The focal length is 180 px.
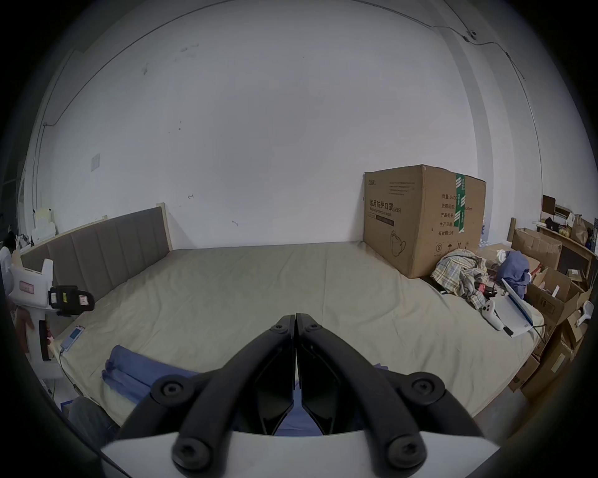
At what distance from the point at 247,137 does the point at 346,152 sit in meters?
0.682

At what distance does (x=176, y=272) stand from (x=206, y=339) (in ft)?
1.903

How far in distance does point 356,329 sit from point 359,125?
1.244m

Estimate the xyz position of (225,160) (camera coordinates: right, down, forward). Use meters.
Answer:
(-0.505, -0.544, 1.082)

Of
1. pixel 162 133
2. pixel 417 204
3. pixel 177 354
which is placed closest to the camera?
pixel 177 354

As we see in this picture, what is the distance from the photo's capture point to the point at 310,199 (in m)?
1.190

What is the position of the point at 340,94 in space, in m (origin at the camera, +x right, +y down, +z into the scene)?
(0.293, -1.033, 0.963)

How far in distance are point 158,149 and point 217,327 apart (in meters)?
1.430

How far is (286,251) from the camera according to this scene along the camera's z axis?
43.25 inches

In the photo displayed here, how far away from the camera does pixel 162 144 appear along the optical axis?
3.250 feet

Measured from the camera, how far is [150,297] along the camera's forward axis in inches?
21.84

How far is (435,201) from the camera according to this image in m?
0.593

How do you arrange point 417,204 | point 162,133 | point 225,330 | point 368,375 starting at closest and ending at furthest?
point 368,375
point 225,330
point 417,204
point 162,133

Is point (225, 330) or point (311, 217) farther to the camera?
point (311, 217)

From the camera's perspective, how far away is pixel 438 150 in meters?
1.078

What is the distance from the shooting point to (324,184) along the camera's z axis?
1.164 metres

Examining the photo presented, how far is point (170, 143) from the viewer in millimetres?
1000

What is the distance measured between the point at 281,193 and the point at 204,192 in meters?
0.564

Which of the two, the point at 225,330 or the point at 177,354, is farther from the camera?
the point at 225,330

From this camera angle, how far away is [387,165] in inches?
44.58

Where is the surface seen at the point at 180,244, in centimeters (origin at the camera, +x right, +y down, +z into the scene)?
(-95.6, 4.1, 121.9)

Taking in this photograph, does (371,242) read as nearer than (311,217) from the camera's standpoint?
Yes

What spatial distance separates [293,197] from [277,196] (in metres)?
0.113
